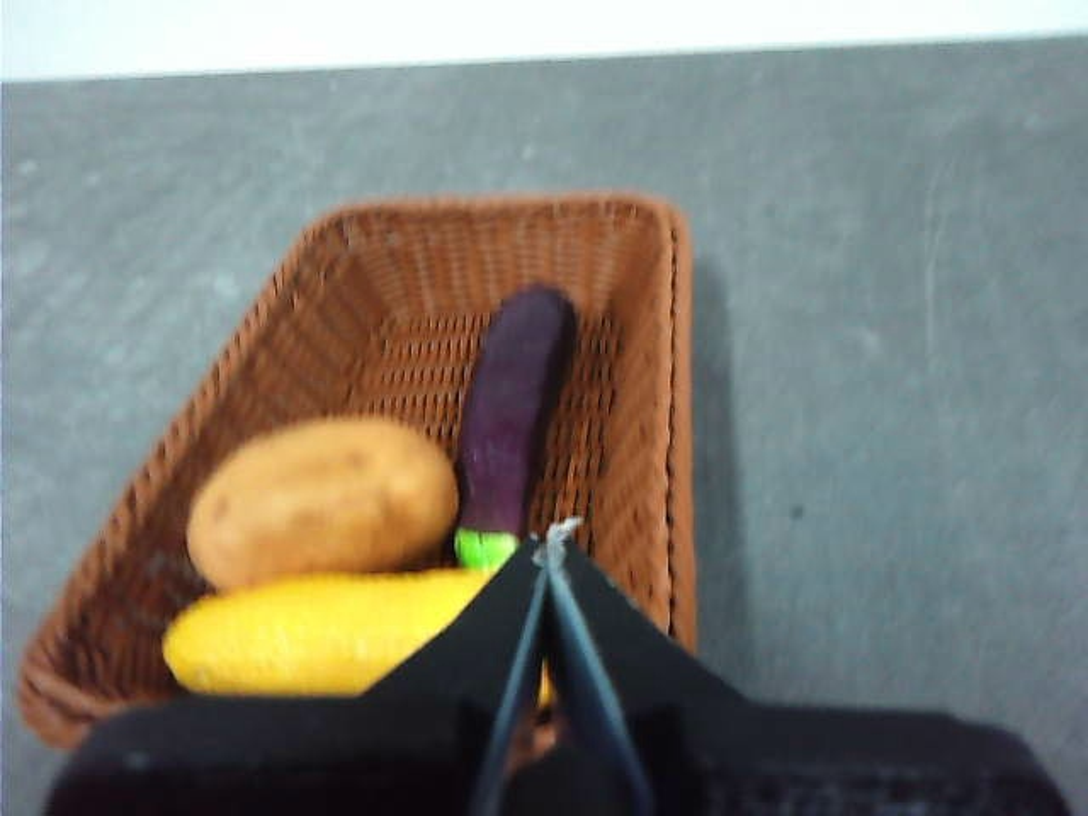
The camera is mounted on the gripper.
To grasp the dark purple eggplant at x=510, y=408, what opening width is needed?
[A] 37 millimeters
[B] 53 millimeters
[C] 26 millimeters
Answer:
[A]
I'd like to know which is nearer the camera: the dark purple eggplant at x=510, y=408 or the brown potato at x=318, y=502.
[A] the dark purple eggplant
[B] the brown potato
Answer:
[B]
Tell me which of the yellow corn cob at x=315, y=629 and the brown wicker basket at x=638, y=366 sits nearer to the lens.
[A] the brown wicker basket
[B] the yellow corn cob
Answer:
[B]
